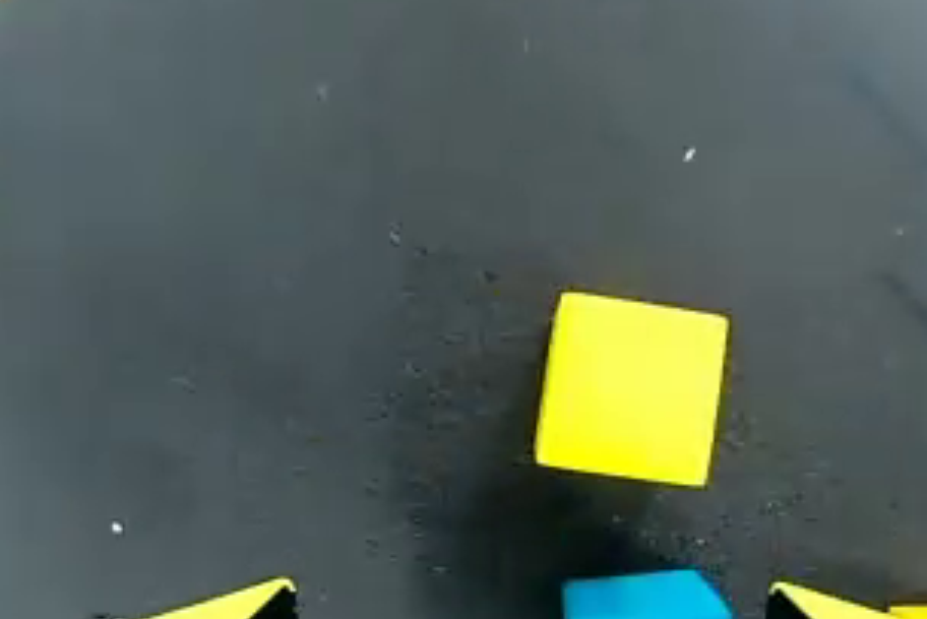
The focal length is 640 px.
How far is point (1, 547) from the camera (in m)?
0.137
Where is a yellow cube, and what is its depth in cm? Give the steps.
Position in the image: (629, 391)
Endpoints: (545, 377), (720, 402)
Size in pixels = √((720 - 545)² + (402 - 377)²) = 177 px
Physical size ≈ 3.1 cm
Distance = focal length × physical size / size in pixels = 640 × 3.1 / 177 = 11.2 cm
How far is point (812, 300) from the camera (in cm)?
13.8
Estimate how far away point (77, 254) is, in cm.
14.1
